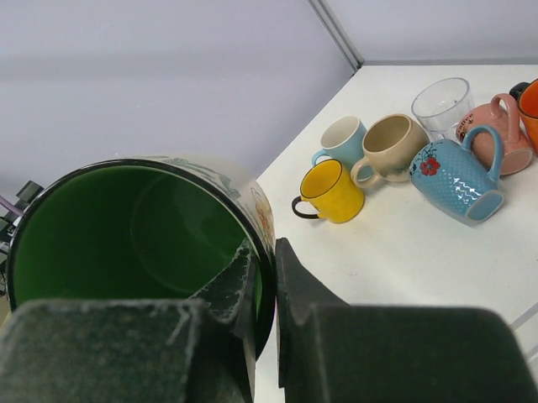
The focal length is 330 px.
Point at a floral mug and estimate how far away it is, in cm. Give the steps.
Pixel: (445, 172)
Endpoints: (448, 139), (478, 222)
Size in the image = √((478 - 448)² + (222 - 139)²) = 88 px
Physical size ≈ 11.8 cm
Depth = focal length × physical size / size in the image = 330 × 11.8 / 88 = 44.3 cm
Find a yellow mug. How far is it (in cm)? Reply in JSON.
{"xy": [337, 196], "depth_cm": 55.0}
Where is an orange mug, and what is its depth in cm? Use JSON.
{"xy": [525, 92], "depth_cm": 40.1}
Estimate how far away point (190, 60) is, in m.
0.83
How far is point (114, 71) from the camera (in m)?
0.78
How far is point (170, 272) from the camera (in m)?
0.19
